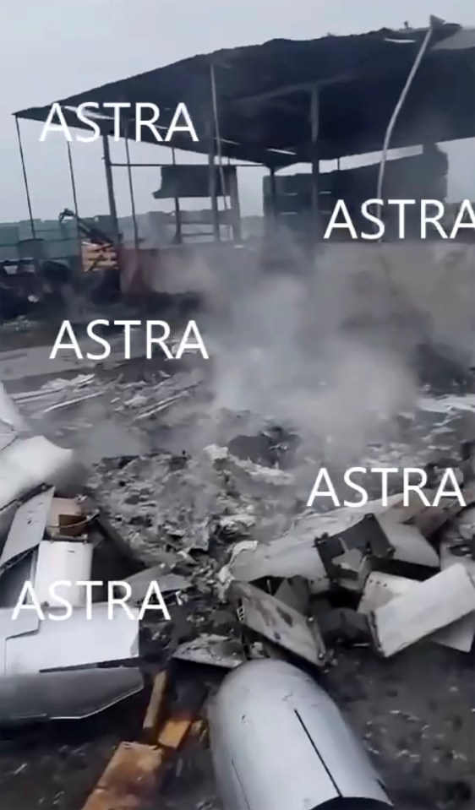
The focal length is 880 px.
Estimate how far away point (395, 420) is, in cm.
494.6
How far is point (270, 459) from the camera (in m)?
5.021
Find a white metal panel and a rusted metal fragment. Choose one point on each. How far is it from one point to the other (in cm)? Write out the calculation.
White metal panel: at (75, 640), depth ≈ 383.2 cm
Rusted metal fragment: at (279, 622), depth ≈ 408.5 cm
Difference in the image plane ≈ 90.2 cm
Depth difference = 408.5 − 383.2 = 25.3 cm
Distance = √(difference in the image plane² + depth difference²) = √(90.2² + 25.3²) = 93.7 cm
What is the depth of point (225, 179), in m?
4.247
